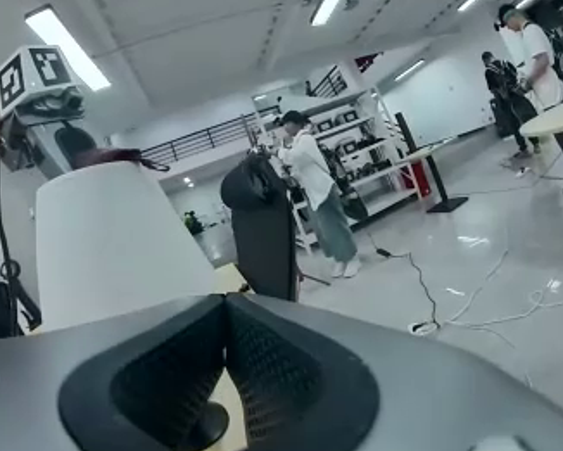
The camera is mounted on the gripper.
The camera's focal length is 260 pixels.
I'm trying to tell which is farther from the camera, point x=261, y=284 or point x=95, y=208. Point x=261, y=284
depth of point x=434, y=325 Around 1.44 meters
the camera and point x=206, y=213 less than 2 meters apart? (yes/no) No
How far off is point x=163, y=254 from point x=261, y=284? Around 0.63 meters
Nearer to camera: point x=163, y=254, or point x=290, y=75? Point x=163, y=254
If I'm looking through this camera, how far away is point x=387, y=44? Around 4.28 meters
